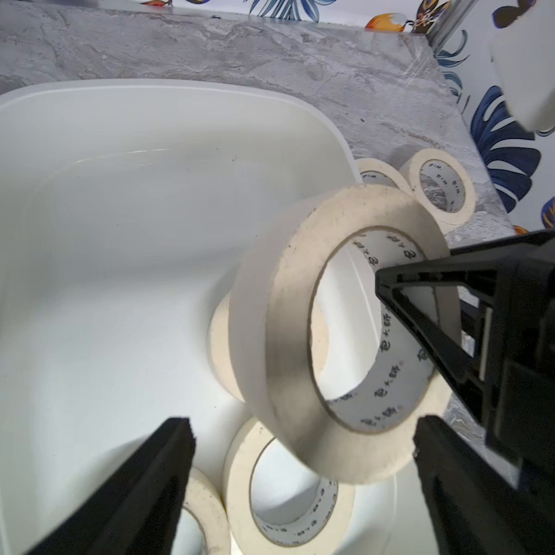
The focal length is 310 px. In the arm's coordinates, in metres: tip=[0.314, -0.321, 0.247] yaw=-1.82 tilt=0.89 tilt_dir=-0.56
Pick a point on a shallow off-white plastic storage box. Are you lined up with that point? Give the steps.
Shallow off-white plastic storage box: at (112, 188)
Going straight down, the gripper lands at: (276, 425)
Error right in the picture ≈ -0.127 m
Error up in the picture ≈ 0.195 m
Picture right, in the arm's axes = (cos(yaw), sin(yaw)) = (cos(-1.82), sin(-1.82)) = (-0.247, -0.969)
Picture up, in the arm's axes = (-sin(yaw), cos(yaw)) = (0.969, -0.247)
Move = error right * picture right + error up * picture up = -0.127 * (-0.247, -0.969) + 0.195 * (0.969, -0.247) = (0.220, 0.075) m
New position = tip + move = (0.314, -0.321) + (0.220, 0.075) = (0.534, -0.246) m
Distance to move = sqrt(0.220^2 + 0.075^2) = 0.232 m
Lined up (within 0.02 m)? 0.232 >= 0.02, so no
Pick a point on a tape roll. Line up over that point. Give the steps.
Tape roll: at (404, 394)
Going straight down, the gripper lands at: (276, 425)
Error right in the picture ≈ 0.072 m
Error up in the picture ≈ 0.010 m
Picture right, in the arm's axes = (cos(yaw), sin(yaw)) = (cos(-1.82), sin(-1.82)) = (-0.247, -0.969)
Picture up, in the arm's axes = (-sin(yaw), cos(yaw)) = (0.969, -0.247)
Move = error right * picture right + error up * picture up = 0.072 * (-0.247, -0.969) + 0.010 * (0.969, -0.247) = (-0.008, -0.072) m
New position = tip + move = (0.314, -0.321) + (-0.008, -0.072) = (0.306, -0.393) m
Distance to move = sqrt((-0.008)^2 + (-0.072)^2) = 0.072 m
Already lined up (within 0.02 m)? 0.072 >= 0.02, so no
